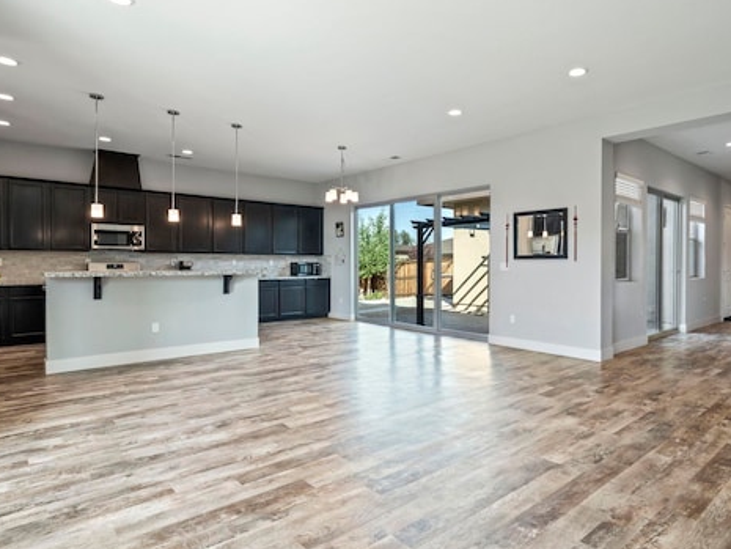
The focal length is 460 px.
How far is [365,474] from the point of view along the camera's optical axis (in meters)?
2.60

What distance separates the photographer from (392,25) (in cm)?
335

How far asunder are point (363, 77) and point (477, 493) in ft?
12.0

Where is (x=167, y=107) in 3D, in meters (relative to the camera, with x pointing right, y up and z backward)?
(-2.23, 1.91, -5.41)

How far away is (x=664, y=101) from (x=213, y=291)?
227 inches

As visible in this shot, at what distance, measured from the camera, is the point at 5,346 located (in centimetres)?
688

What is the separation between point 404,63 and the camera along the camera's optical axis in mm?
3993

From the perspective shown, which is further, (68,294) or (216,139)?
(216,139)

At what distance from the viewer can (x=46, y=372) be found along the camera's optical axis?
5.17m

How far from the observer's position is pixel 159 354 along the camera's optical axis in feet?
19.0

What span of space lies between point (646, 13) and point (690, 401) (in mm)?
3108

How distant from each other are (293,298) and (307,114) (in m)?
4.72

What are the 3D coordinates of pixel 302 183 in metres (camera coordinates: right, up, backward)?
(-1.33, 2.00, -10.08)

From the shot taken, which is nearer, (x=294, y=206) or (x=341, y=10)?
(x=341, y=10)

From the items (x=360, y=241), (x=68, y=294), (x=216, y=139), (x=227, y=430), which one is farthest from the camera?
(x=360, y=241)

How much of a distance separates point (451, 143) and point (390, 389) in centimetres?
402

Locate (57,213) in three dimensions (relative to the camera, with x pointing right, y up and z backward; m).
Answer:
(-4.65, 0.95, -7.42)

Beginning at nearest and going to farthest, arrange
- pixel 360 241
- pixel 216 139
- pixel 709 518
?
1. pixel 709 518
2. pixel 216 139
3. pixel 360 241

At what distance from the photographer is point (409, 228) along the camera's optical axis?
26.6 ft

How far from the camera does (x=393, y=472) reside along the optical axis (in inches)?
103

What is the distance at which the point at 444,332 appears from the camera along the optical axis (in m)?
7.33

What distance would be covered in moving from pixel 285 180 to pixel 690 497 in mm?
8860

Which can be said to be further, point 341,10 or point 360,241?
point 360,241
